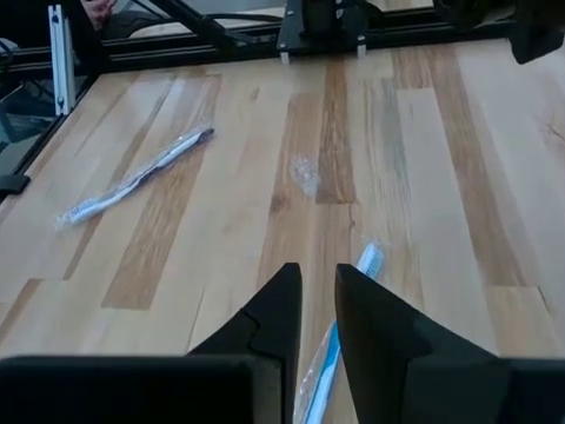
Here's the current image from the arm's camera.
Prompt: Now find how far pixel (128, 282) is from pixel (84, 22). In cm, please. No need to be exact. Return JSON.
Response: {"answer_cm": 44}

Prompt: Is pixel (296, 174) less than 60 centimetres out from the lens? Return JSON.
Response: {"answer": true}

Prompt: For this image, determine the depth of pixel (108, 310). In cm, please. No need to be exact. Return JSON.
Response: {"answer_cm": 32}

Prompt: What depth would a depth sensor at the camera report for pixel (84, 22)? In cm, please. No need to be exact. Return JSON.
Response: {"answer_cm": 56}

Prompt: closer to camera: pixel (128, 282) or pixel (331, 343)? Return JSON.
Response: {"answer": "pixel (331, 343)"}

